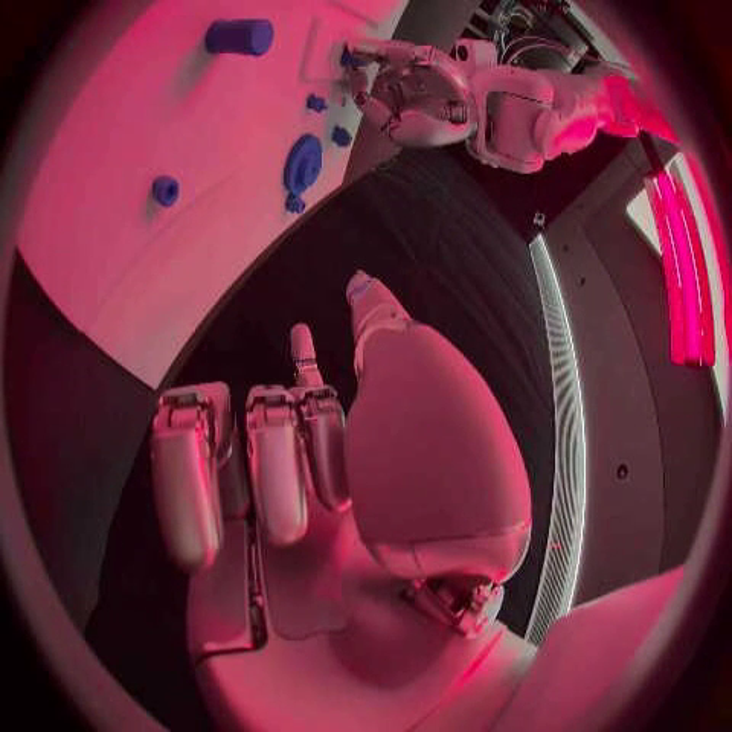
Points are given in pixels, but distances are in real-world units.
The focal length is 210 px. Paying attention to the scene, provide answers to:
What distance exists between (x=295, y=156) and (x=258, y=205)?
0.185 feet

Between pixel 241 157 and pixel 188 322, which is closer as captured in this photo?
pixel 241 157

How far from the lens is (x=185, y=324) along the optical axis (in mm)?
156

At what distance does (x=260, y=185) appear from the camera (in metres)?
0.158

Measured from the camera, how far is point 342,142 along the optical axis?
213mm

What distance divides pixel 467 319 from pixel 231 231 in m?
0.991

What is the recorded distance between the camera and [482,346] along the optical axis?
0.893 meters

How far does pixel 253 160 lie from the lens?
13.1 centimetres

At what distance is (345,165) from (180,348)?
34.2 centimetres

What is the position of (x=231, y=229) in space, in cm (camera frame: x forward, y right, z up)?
(15.6, -12.4, 10.3)

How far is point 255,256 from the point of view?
0.225 metres

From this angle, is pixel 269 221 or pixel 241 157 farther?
pixel 269 221

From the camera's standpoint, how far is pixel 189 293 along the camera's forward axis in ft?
0.472

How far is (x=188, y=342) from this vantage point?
0.563 feet

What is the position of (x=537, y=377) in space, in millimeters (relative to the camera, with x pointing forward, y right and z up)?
(1030, 1140, -65)

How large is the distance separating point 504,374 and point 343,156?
1.031 meters

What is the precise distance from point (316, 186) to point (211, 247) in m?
0.187

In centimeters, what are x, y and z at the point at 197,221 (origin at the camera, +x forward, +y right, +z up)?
(11.2, -12.5, 8.8)

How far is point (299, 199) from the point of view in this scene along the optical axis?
0.717 ft

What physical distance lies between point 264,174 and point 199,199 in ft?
0.257
